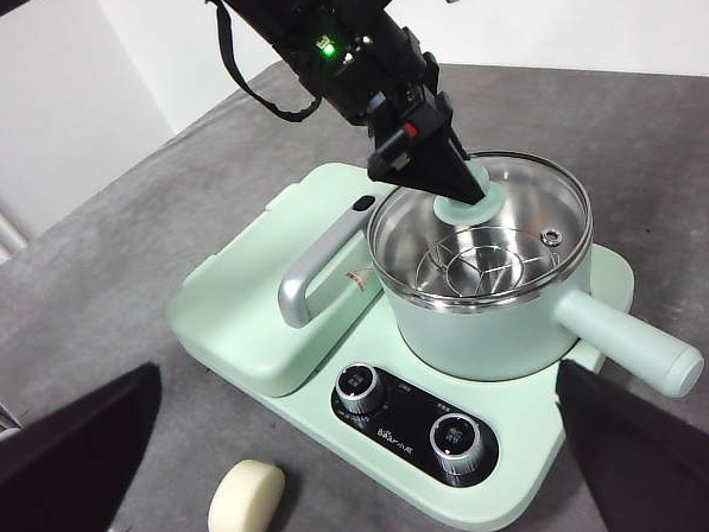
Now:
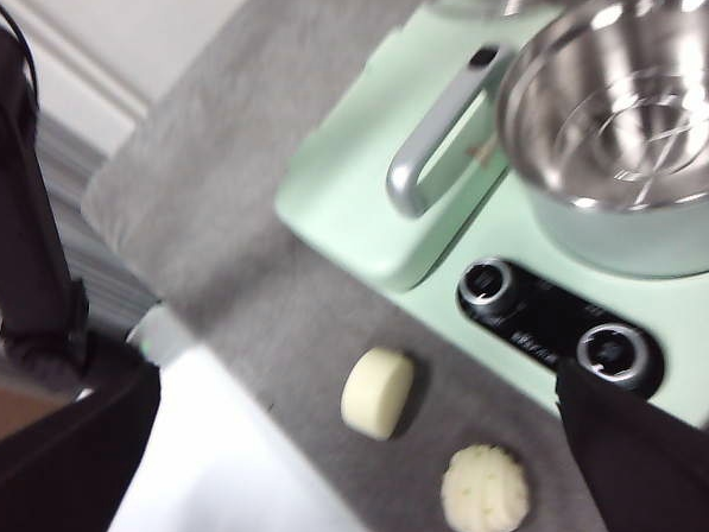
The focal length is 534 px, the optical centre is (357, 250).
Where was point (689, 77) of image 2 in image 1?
[507, 229]
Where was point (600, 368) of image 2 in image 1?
[446, 451]
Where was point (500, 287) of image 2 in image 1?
[369, 385]
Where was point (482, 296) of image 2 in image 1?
[354, 394]
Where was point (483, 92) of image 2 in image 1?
[361, 229]
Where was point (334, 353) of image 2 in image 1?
[204, 469]
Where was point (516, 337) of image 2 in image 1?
[380, 432]
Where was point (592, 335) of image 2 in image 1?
[441, 422]
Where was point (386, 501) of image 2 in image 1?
out of view
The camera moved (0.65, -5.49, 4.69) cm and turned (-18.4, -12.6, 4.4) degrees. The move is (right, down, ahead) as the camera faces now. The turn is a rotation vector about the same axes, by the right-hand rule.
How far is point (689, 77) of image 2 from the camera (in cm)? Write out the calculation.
Same point in image 1: (507, 229)
Lens distortion: small
Corrected for the turn = (507, 229) rotated by (18.4, 12.6, -4.4) degrees = (653, 18)
Disparity in y = 18 - 77 = -59 px
Pixels from centre = 18 - 250 = -232 px
Depth = (focal length * move down - pixels from centre * move ahead) / disparity = (534 * (-5.49) - (-232) * 4.69) / (-59) = (-2931.66 - (-1088.08)) / (-59) = -1843.58 / (-59) = 31.2 cm
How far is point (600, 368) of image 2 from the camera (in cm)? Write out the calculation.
Same point in image 1: (446, 451)
Lens distortion: small
Corrected for the turn = (446, 451) rotated by (18.4, 12.6, -4.4) degrees = (573, 265)
Disparity in y = 265 - 368 = -103 px
Pixels from centre = 265 - 250 = 15 px
Depth = (focal length * move down - pixels from centre * move ahead) / disparity = (534 * (-5.49) - 15 * 4.69) / (-103) = (-2931.66 - 70.35) / (-103) = -3002.01 / (-103) = 29.1 cm
